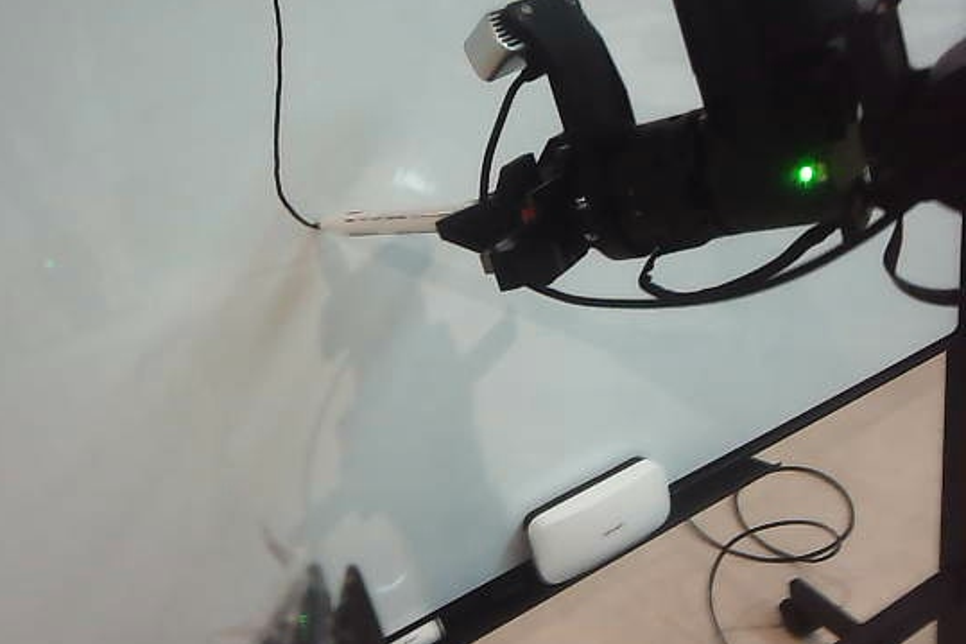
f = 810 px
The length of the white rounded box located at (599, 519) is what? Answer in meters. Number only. 0.133
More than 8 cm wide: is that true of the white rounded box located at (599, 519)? No
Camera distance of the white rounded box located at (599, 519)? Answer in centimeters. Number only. 65.9
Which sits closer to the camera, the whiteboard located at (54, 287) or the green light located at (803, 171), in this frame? green light
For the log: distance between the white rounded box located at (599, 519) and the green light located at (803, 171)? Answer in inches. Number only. 17.1
